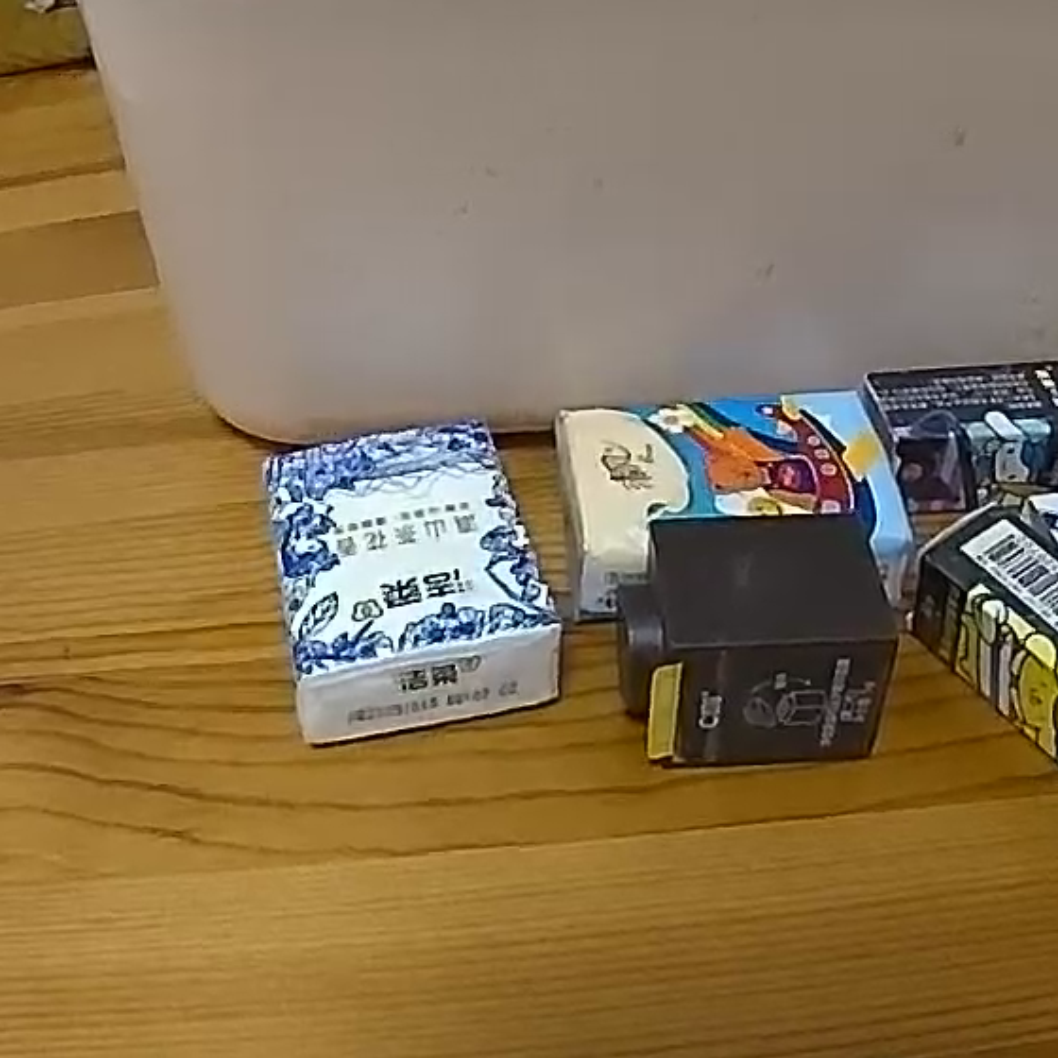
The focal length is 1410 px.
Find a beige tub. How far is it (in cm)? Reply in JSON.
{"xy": [526, 85], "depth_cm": 23.0}
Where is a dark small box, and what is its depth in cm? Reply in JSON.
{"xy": [756, 639], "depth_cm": 22.6}
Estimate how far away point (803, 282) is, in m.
0.264
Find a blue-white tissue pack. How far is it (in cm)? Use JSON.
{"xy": [409, 571], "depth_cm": 25.5}
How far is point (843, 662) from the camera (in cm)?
22.8
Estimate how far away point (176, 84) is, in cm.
23.6
